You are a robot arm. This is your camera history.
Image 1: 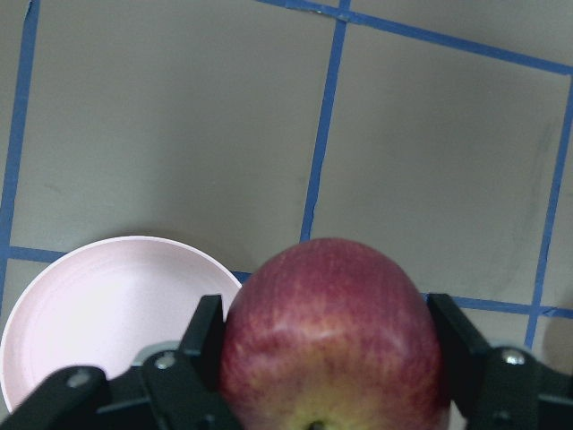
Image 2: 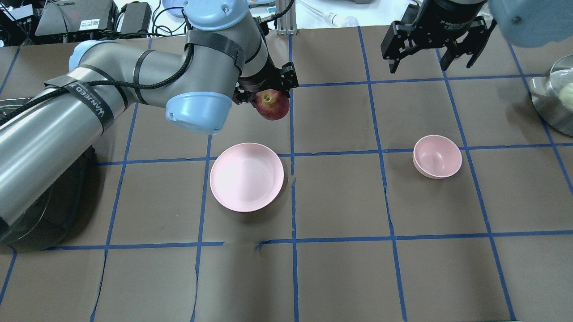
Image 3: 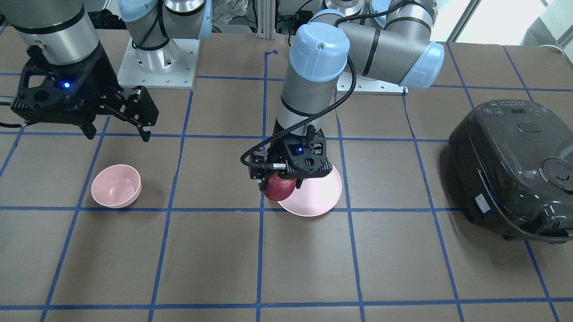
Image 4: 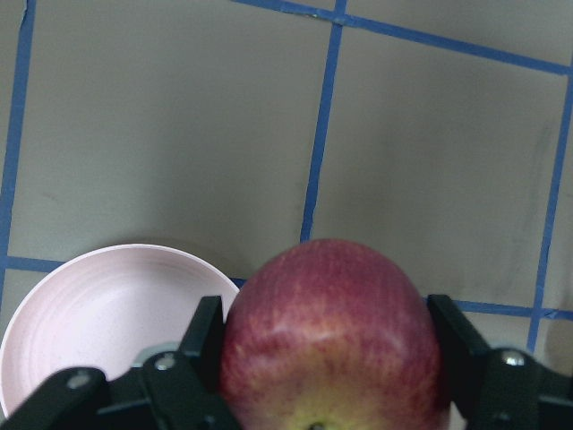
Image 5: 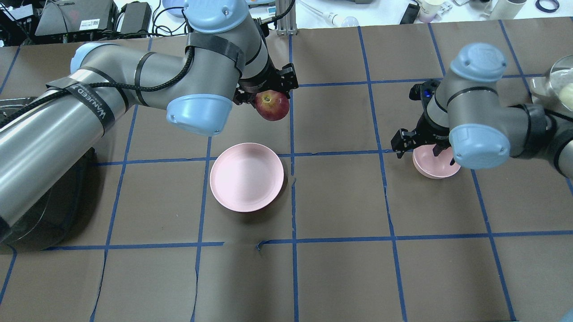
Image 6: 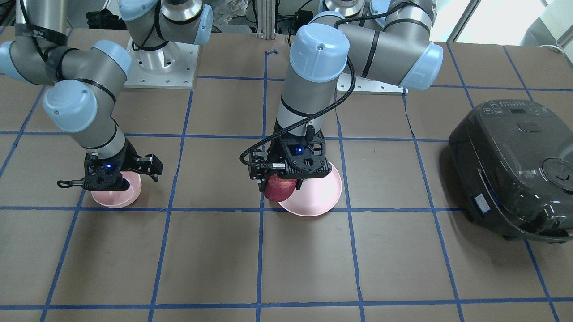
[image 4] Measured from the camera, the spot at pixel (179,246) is 13.9 inches away.
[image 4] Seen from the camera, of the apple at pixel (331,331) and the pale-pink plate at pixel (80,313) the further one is the pale-pink plate.
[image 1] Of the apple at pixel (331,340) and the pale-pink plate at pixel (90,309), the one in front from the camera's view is the apple.
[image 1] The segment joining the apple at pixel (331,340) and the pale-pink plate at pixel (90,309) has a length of 11.3 inches.
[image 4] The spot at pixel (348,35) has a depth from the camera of 14.3 inches.
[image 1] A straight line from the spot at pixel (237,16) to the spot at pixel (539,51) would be 11.2 inches long.
